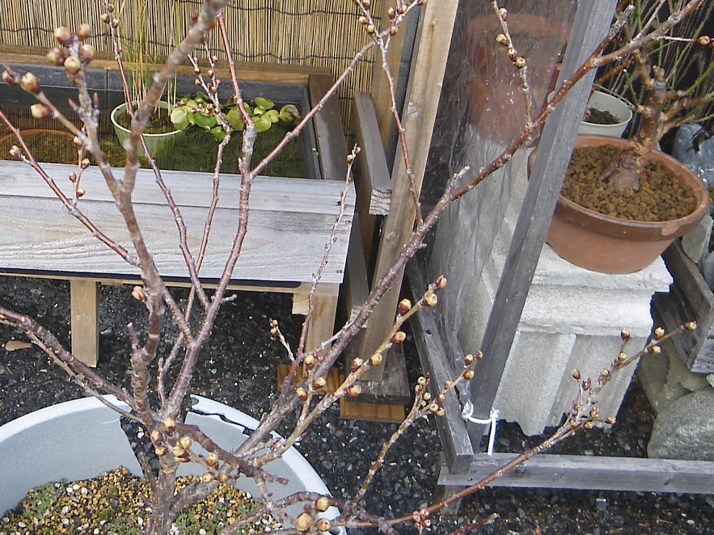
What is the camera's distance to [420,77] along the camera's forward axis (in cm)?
186

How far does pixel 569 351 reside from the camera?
2.04m

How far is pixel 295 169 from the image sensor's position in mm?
2245

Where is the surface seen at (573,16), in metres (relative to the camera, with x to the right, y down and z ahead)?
(0.34, -0.39, 1.43)

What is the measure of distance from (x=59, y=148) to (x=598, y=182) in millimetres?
1298

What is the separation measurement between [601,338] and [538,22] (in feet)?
2.48

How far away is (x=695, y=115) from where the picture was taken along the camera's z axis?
271cm

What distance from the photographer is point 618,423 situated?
2.32m

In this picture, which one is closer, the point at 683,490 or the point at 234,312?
the point at 683,490

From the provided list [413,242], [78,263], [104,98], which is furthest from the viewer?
[104,98]

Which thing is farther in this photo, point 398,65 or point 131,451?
point 398,65

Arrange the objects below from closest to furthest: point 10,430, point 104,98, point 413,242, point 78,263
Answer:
1. point 413,242
2. point 10,430
3. point 78,263
4. point 104,98

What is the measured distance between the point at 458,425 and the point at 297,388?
0.89 meters

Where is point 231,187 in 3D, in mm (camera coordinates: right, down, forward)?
(-263, -167, 1875)

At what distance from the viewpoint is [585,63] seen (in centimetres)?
127

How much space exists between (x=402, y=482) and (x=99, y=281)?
2.77 ft

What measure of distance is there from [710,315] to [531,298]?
0.43m

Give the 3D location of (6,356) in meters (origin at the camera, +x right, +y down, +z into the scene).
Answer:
(-0.87, 0.22, 2.18)

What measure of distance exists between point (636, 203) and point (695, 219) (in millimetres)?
125

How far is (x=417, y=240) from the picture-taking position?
44.6 inches

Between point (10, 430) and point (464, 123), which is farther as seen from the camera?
point (464, 123)

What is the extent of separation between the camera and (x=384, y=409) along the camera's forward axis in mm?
2188

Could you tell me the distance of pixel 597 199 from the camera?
79.6 inches
